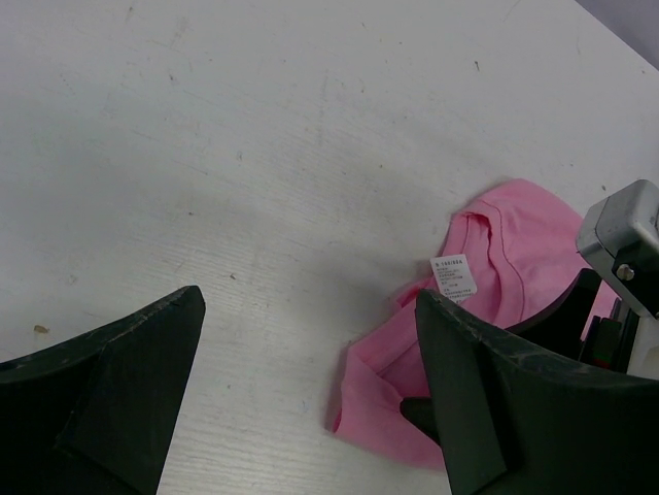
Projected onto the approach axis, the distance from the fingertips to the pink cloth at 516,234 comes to 6 in.
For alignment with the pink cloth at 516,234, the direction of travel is right.
